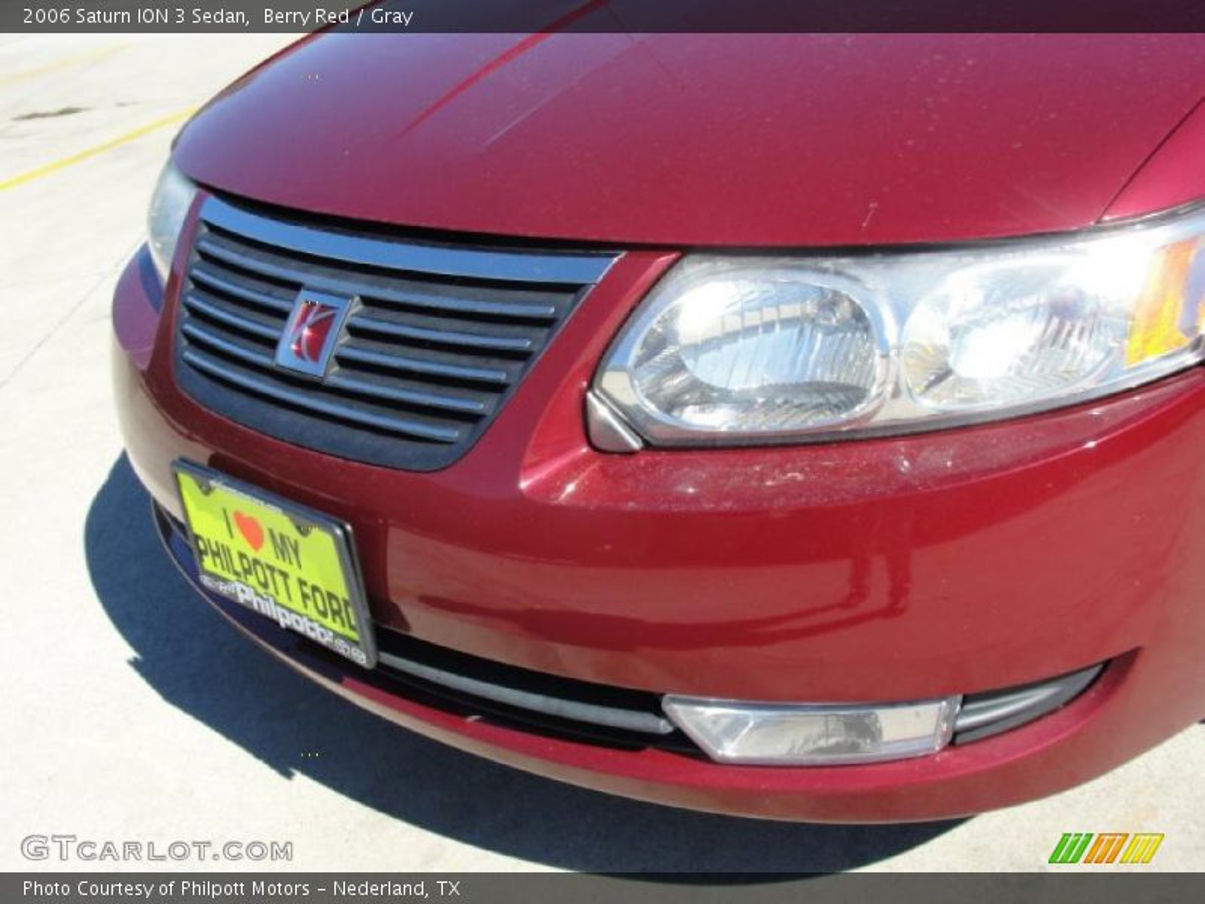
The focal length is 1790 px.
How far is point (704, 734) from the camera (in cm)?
161.1
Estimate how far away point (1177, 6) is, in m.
1.70
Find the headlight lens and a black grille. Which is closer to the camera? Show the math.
Headlight lens: pixel (167, 216), depth: about 199.9 cm
Black grille: pixel (387, 336), depth: about 168.9 cm
Comparison: 168.9 < 199.9
Answer: black grille
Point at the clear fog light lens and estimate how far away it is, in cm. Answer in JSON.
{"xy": [814, 729], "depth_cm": 159.4}
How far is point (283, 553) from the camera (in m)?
1.75
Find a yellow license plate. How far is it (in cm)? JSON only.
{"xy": [277, 561], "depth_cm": 176.3}
